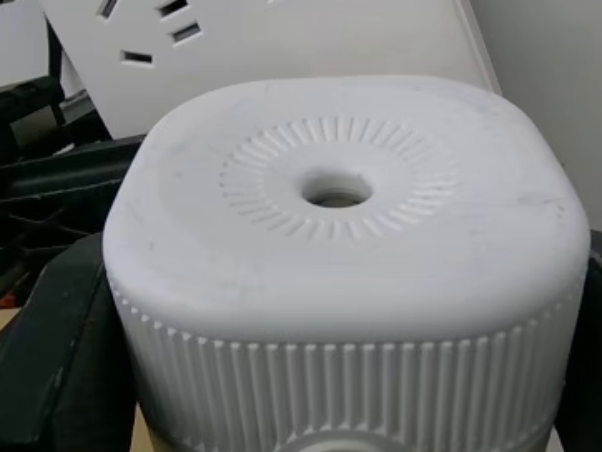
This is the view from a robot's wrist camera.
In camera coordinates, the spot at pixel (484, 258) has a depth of 6.9cm.
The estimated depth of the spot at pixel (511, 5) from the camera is 19.1cm.
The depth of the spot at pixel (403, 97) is 9.9cm.
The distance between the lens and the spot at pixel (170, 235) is 7.3cm.
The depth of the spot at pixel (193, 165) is 8.6cm.
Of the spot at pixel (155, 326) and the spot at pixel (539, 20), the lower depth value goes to the spot at pixel (155, 326).
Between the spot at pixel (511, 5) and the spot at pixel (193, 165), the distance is 14.2cm.
